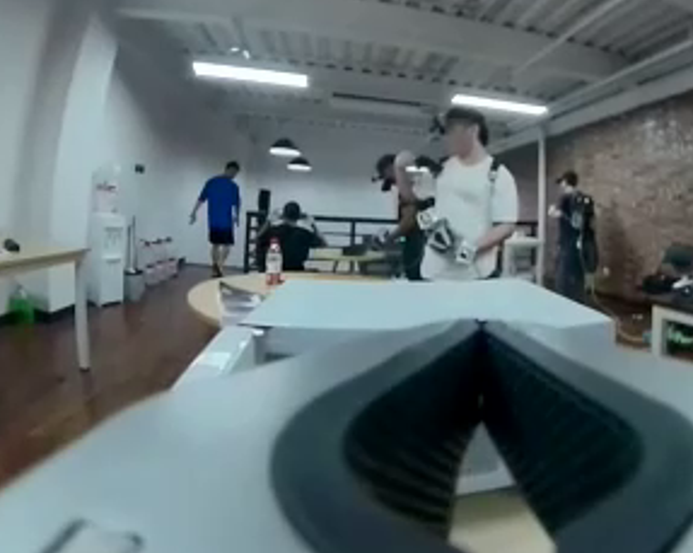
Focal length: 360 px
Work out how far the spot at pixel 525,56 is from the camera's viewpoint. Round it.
2.67m.
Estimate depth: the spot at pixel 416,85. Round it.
4.41m.
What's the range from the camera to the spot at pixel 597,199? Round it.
3.69m.
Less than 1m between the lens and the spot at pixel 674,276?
No.
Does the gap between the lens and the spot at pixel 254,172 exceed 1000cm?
No.
